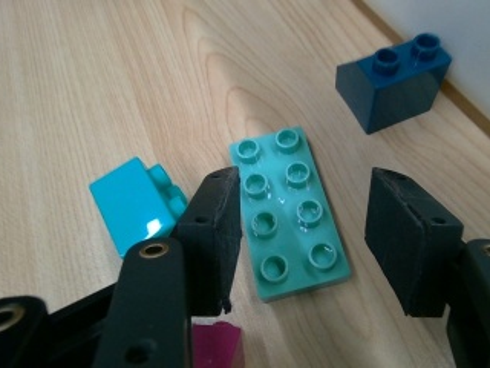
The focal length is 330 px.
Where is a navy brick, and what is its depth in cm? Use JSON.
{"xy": [394, 82], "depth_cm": 12.2}
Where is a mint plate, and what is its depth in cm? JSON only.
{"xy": [291, 210], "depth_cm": 12.1}
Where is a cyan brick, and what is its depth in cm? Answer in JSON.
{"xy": [133, 203], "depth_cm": 10.6}
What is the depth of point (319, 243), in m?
0.11
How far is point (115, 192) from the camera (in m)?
0.11
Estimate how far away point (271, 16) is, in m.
0.19
